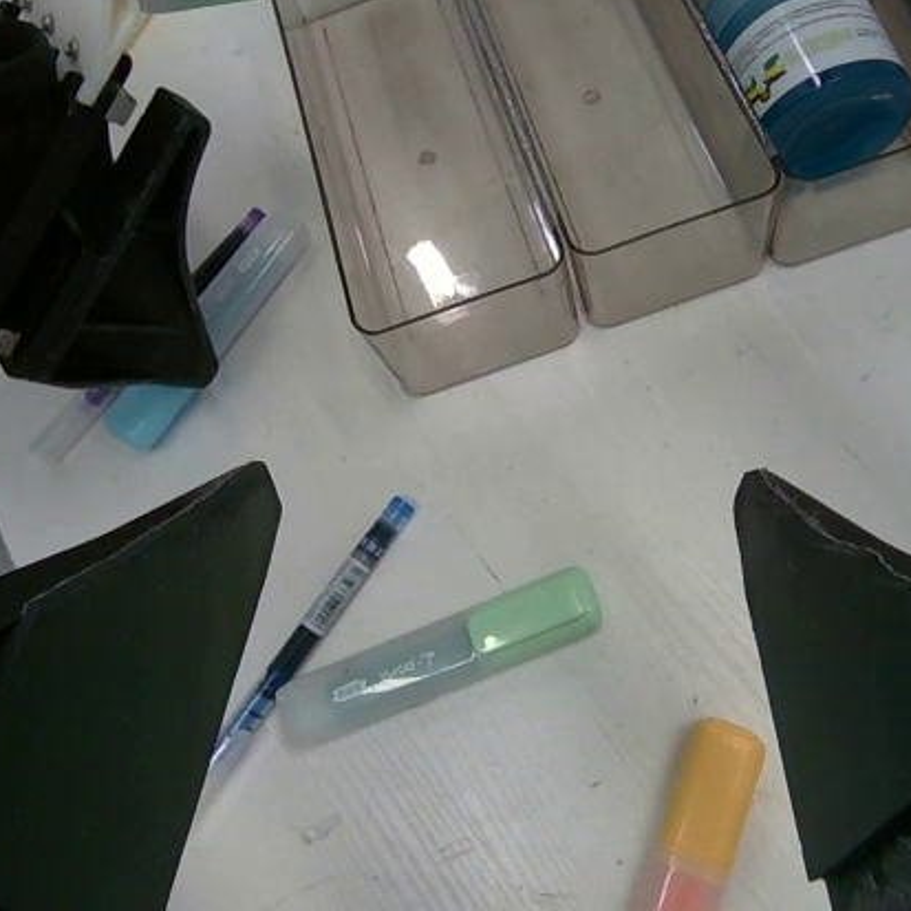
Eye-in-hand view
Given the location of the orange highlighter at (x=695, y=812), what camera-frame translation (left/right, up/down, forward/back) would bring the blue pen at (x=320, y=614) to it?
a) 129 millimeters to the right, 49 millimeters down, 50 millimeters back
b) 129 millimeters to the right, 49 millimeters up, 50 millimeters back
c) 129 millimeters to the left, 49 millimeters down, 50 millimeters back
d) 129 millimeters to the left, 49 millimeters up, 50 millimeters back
a
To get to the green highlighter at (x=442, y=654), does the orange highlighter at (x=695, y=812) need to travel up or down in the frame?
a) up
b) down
a
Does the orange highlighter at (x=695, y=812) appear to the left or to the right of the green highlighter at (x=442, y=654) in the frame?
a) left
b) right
b
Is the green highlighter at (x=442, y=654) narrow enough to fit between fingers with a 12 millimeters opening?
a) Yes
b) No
b
